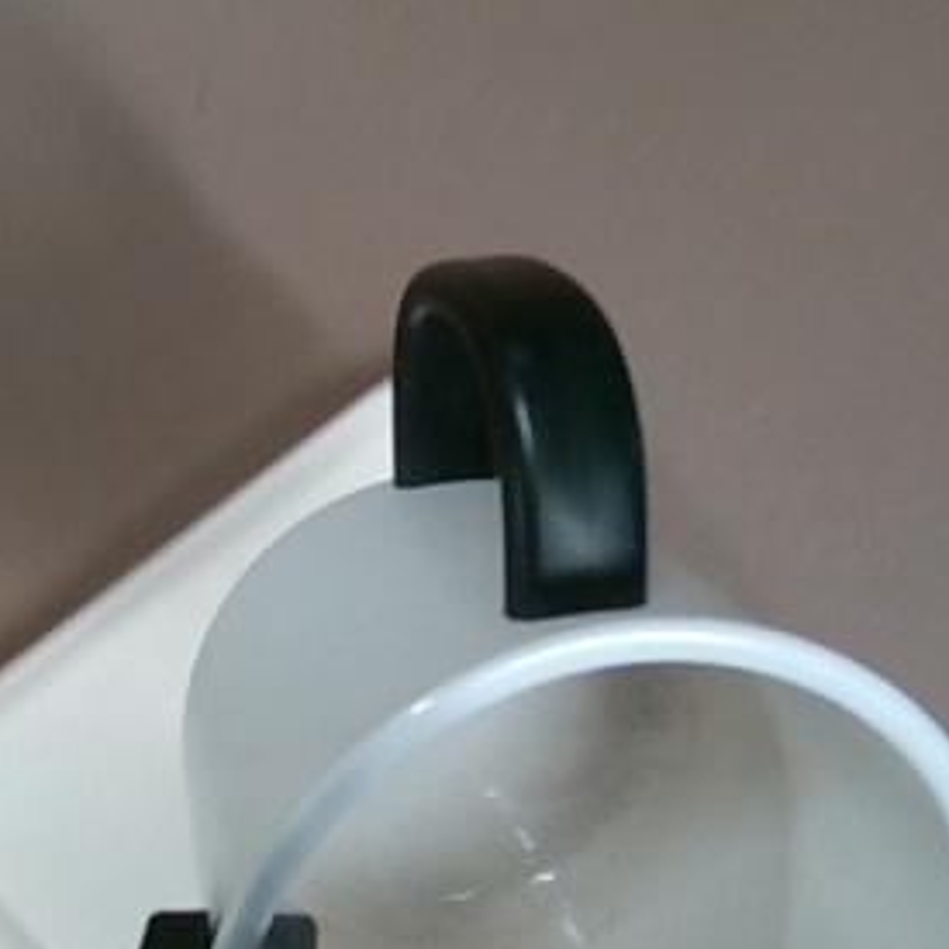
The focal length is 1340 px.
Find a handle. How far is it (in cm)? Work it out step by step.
Location: (512, 381)
Edges: (519, 257), (519, 619)
Size in the image = 619 - 257 = 362 px
True size ≈ 4.1 cm
Depth = focal length · true size / size in the image = 1340 · 4.1 / 362 = 15.2 cm
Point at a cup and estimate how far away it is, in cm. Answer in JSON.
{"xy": [626, 850], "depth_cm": 21.5}
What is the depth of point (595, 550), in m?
0.136
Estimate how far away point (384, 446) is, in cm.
35.1
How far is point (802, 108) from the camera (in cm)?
34.1
